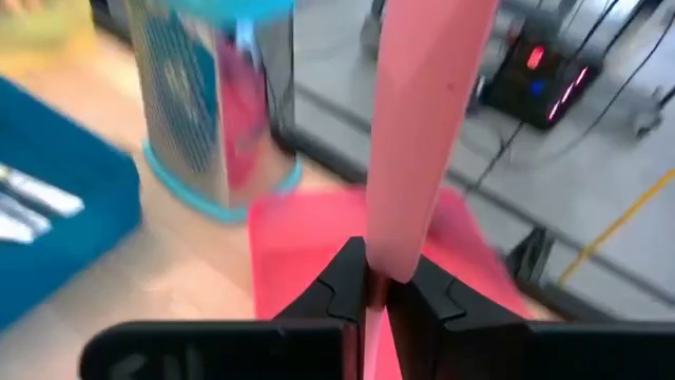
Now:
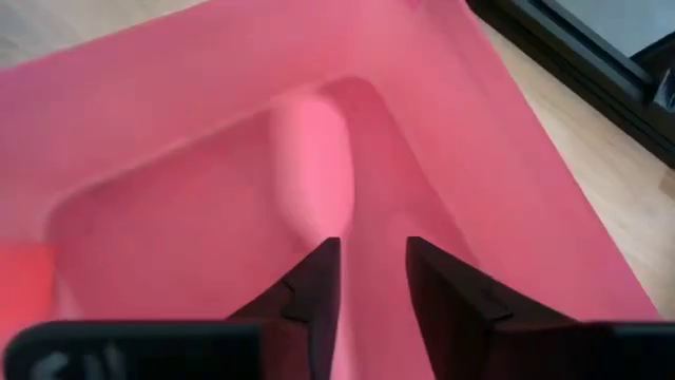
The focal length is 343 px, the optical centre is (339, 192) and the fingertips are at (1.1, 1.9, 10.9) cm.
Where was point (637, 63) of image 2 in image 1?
[512, 256]
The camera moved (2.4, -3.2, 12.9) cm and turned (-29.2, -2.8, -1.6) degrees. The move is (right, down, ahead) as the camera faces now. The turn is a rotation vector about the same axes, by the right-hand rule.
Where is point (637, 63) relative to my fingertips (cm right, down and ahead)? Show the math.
Same point in image 1: (512, 256)
Lens distortion: small
Corrected for the turn = (512, 256) rotated by (29.2, 2.8, 1.6) degrees = (541, 81)
Shift in x = 541 - 637 = -96 px
Pixels from centre = 541 - 339 = 202 px
Depth = (focal length × move right - pixels from centre × move ahead) / shift = (343 × 2.4 - 202 × 12.9) / (-96) = (823.2 - 2605.8) / (-96) = -1782.6 / (-96) = 18.6 cm
Right of the camera ≈ 16.4 cm
Down from the camera ≈ -7.1 cm
From the fingertips = (right, down, depth) - fingertips = (16.4, -7.1, 18.6) - (1.1, 1.9, 10.9) = (15.3, -9.0, 7.7) cm
Is that point where the fingertips would close? no
